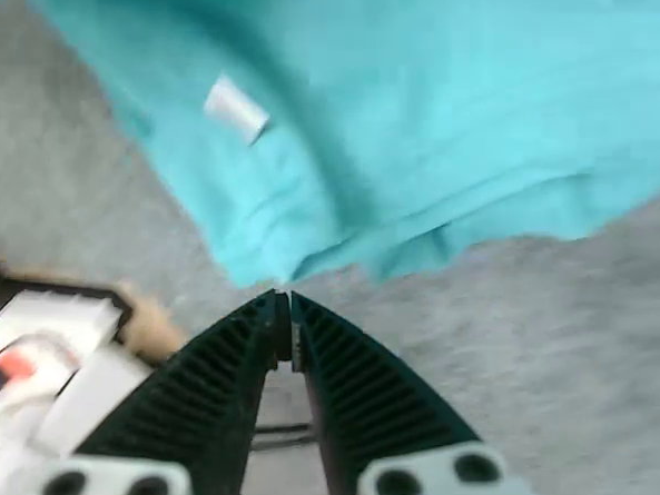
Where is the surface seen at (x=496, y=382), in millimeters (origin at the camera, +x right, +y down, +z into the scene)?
(68, 55, 208)

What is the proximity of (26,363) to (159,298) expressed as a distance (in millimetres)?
78

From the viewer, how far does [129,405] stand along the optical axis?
0.298 ft

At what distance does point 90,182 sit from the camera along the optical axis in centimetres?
18.4

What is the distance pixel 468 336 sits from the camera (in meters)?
0.195

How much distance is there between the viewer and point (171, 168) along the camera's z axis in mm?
171

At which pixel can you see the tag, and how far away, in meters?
(236, 110), 0.154 meters

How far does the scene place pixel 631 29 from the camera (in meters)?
0.122

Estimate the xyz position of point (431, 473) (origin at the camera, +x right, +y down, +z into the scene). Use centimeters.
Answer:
(1.5, 3.3, 7.6)

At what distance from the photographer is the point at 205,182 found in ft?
0.568

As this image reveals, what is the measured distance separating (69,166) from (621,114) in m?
0.178

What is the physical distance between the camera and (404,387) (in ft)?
0.319

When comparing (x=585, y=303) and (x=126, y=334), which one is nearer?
(x=585, y=303)

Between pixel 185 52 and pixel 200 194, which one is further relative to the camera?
pixel 200 194

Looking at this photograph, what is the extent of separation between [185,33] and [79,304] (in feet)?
0.444

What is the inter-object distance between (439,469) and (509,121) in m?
0.102

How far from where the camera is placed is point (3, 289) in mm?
233

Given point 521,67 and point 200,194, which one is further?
point 200,194
